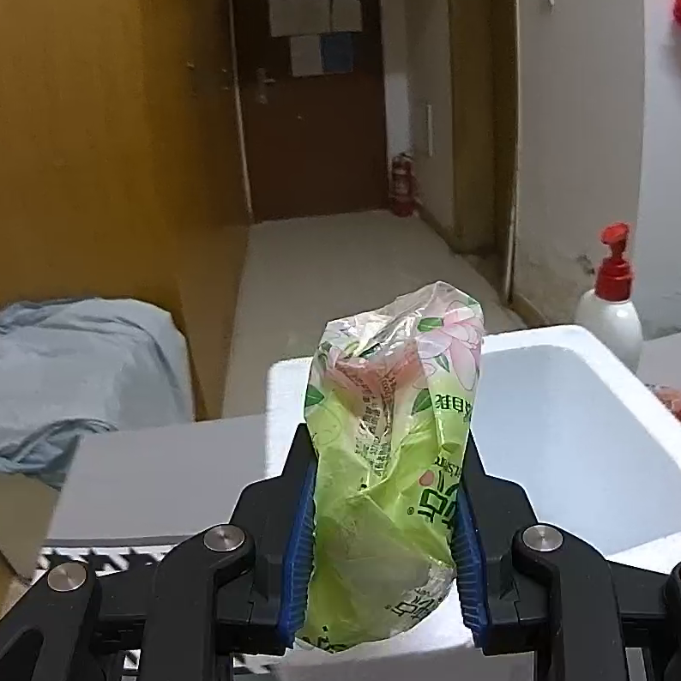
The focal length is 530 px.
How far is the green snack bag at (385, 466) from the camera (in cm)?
10.4
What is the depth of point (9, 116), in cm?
103.0
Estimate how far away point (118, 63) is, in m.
1.05
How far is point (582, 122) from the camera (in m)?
1.55
